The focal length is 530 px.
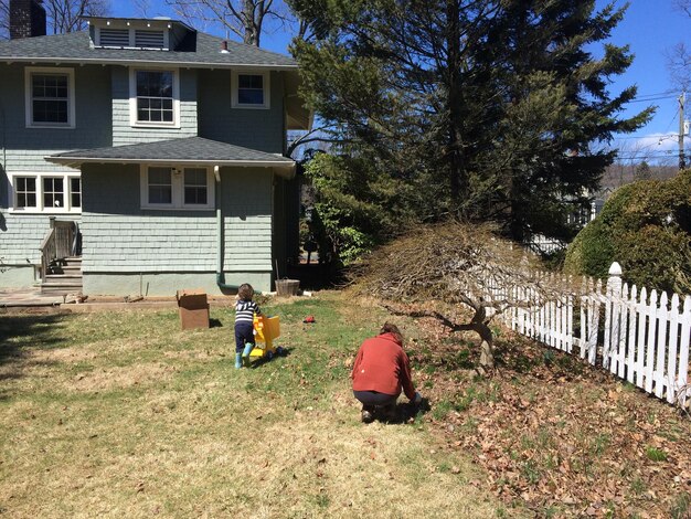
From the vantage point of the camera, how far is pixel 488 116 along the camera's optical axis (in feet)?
44.8

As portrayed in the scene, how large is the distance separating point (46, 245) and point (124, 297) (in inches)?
107

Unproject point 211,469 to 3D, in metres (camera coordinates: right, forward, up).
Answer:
(-1.20, 4.72, -1.89)

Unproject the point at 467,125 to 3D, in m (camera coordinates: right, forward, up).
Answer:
(3.09, 13.31, 3.40)

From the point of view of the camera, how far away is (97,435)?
5465 millimetres

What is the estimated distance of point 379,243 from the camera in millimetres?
14141

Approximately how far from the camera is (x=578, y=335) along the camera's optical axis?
8.38 meters

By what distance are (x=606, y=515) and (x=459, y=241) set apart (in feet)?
10.7

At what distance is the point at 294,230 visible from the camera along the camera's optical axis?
69.1ft

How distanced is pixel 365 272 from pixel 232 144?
976cm

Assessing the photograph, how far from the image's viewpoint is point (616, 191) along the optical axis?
8.29m

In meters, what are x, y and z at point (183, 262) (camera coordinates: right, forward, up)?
(-4.14, 13.45, -0.07)

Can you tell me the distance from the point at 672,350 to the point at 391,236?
849 centimetres

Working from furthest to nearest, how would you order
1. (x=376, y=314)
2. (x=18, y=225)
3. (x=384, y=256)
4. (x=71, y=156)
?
(x=18, y=225) → (x=71, y=156) → (x=376, y=314) → (x=384, y=256)

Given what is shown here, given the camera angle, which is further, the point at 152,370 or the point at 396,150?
the point at 396,150

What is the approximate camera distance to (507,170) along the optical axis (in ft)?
42.0

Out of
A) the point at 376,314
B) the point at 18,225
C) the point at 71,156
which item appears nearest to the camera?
the point at 376,314

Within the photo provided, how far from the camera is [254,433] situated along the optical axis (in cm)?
545

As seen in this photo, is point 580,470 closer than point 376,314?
Yes

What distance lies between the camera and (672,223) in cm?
773

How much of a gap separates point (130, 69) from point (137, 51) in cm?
85

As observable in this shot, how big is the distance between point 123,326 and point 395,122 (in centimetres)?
790

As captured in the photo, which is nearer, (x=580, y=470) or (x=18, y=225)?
(x=580, y=470)
